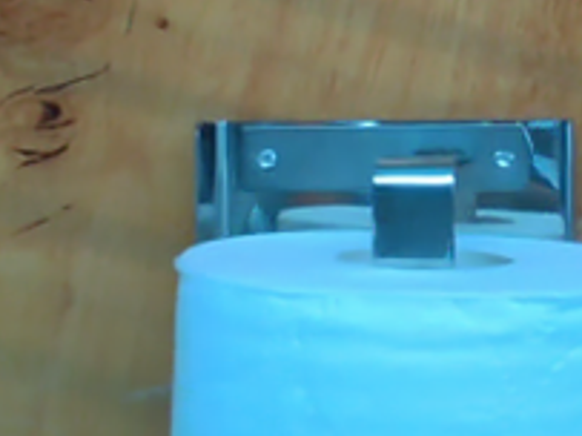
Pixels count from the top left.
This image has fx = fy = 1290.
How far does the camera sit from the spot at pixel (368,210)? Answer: The depth is 35.0 cm.
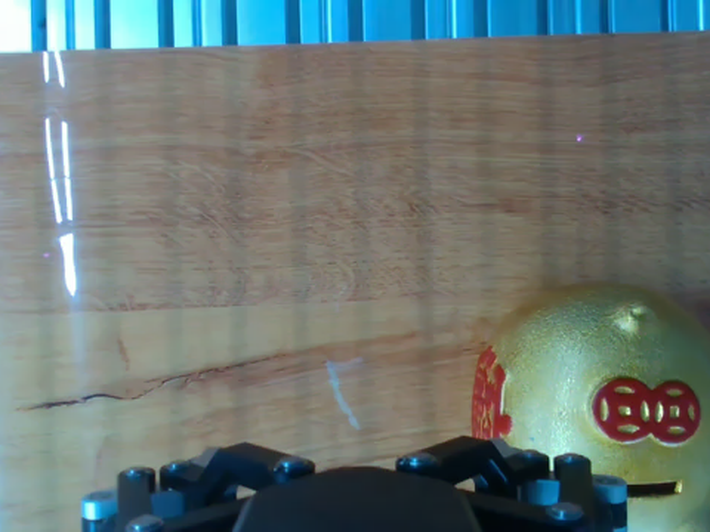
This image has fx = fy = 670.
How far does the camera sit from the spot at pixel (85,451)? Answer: The depth is 42.5 cm.
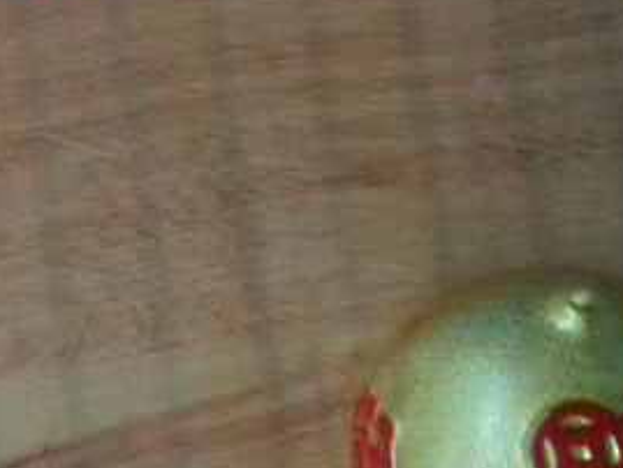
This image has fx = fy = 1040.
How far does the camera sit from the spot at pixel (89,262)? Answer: The depth is 42.1 cm.
